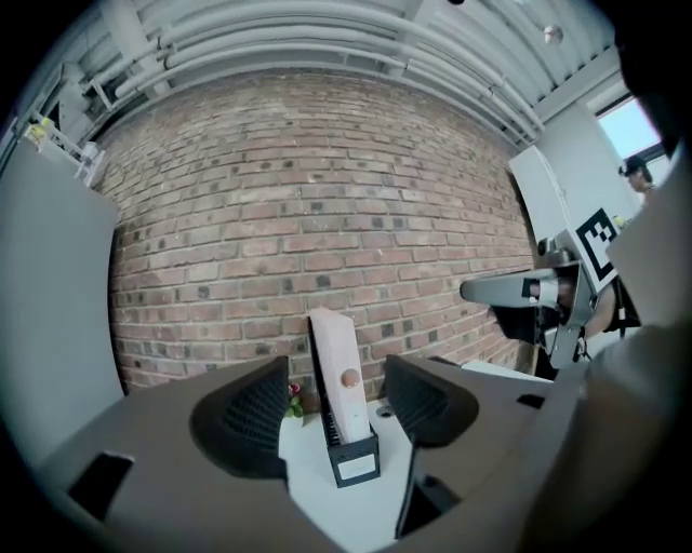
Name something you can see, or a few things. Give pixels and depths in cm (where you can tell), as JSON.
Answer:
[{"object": "holder", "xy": [355, 459]}, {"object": "folder", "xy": [337, 373], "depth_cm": 20.7}]

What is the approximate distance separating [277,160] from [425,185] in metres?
0.595

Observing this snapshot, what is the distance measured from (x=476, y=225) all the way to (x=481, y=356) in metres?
0.629

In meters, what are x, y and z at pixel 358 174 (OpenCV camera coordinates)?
(0.051, -0.373, 0.538)

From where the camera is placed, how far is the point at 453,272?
57.9 cm

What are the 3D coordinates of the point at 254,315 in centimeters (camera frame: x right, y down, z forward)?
(-25.3, 11.3, 42.1)

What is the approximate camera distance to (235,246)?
429 millimetres

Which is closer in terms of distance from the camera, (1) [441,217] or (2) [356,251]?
(2) [356,251]

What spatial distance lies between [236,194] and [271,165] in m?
0.160

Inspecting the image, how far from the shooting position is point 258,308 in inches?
16.78

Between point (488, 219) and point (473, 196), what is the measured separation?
0.153 meters

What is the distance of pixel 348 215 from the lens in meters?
0.514

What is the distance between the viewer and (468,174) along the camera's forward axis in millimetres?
695

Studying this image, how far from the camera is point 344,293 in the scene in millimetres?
482

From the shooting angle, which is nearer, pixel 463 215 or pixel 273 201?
pixel 273 201

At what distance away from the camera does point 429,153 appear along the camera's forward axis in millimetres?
641

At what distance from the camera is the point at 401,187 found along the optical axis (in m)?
0.572
